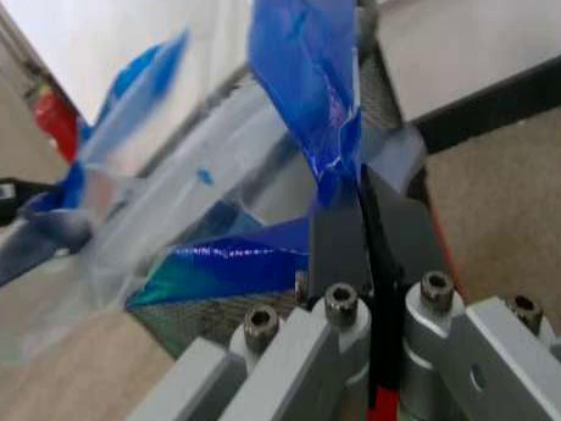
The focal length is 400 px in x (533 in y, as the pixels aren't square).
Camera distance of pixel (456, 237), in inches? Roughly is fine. Depth: 18 in.
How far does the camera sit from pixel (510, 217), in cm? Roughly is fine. Around 42 cm.
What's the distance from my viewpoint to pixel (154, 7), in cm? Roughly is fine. Around 71 cm.
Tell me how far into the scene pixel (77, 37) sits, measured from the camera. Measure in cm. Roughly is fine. Roughly 85 cm.
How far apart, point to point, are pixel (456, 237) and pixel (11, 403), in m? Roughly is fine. 1.24 m
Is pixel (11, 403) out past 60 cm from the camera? Yes.
